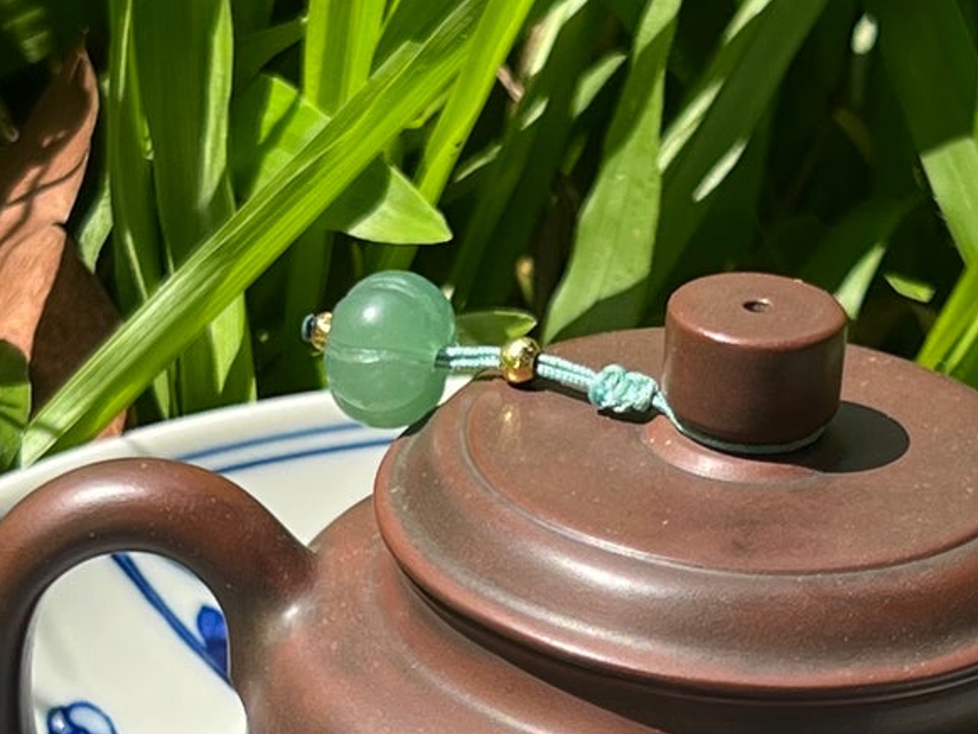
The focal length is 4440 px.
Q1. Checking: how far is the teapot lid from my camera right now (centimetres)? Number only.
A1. 41.6

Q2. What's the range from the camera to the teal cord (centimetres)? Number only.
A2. 43.2

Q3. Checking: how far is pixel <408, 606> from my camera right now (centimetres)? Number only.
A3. 43.0

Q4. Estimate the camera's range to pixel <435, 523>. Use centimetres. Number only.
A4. 42.5

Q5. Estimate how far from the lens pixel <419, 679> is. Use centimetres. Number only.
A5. 42.4

